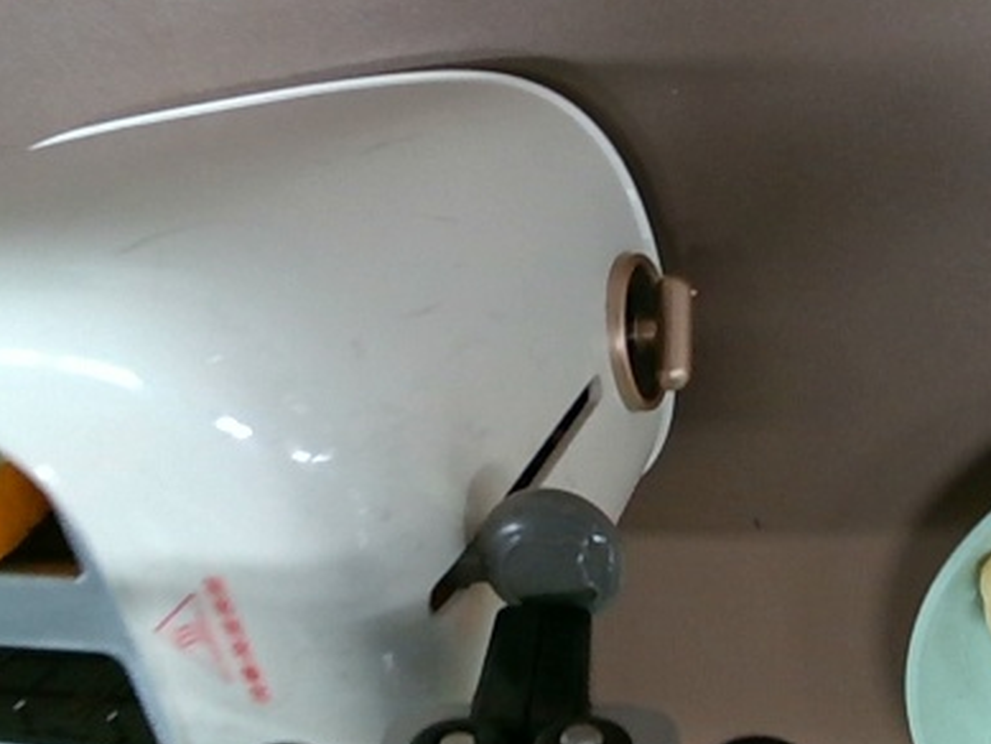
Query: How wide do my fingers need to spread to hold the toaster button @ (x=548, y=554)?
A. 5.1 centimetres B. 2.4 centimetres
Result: B.
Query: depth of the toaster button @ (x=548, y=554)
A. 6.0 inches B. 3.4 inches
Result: A.
